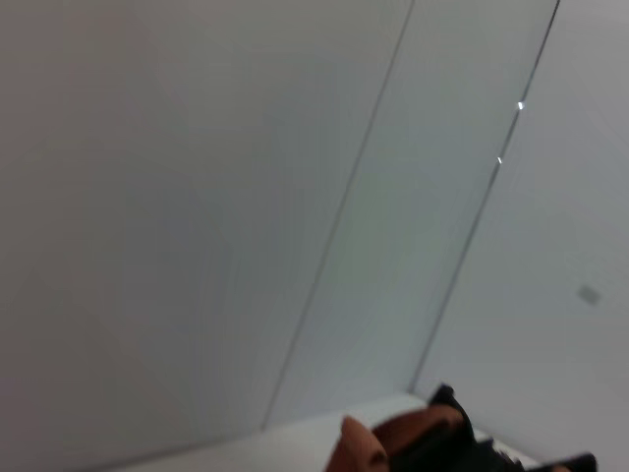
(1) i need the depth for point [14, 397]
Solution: Estimated at 425 millimetres.
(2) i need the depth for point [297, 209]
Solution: Estimated at 592 millimetres.
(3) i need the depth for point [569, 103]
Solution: Estimated at 938 millimetres.
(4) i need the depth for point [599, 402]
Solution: Estimated at 924 millimetres.
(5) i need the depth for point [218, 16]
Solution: Estimated at 444 millimetres.
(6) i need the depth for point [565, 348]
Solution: Estimated at 949 millimetres.
